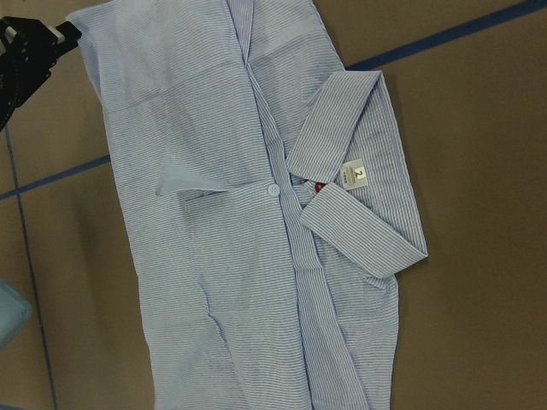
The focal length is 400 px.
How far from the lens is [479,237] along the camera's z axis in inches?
12.65

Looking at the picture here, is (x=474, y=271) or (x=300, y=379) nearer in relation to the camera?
(x=474, y=271)

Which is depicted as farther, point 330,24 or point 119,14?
point 119,14

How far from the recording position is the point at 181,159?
46.8cm

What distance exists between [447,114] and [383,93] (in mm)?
57

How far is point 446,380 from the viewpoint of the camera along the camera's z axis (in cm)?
34.2

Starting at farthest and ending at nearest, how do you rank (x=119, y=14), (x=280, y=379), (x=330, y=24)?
(x=119, y=14) → (x=280, y=379) → (x=330, y=24)

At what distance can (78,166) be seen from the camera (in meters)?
0.583

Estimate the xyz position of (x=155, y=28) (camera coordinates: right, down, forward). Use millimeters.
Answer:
(-143, -212, 477)

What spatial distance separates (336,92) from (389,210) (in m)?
0.119

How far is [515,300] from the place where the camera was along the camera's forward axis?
311mm

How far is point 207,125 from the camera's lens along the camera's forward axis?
449 mm

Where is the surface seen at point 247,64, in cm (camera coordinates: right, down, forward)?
(-2.9, -14.8, 41.8)

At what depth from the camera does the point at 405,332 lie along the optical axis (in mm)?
357

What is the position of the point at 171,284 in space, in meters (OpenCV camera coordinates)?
(-0.127, 0.099, 0.486)

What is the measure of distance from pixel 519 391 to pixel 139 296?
1.425 feet

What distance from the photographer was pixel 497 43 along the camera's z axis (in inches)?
11.96

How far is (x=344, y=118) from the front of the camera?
0.366 metres

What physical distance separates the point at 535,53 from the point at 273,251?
278mm

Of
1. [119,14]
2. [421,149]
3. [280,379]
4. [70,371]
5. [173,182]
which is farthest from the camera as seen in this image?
[70,371]

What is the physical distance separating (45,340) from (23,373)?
4.52 inches

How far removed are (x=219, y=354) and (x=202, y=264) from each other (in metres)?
0.102
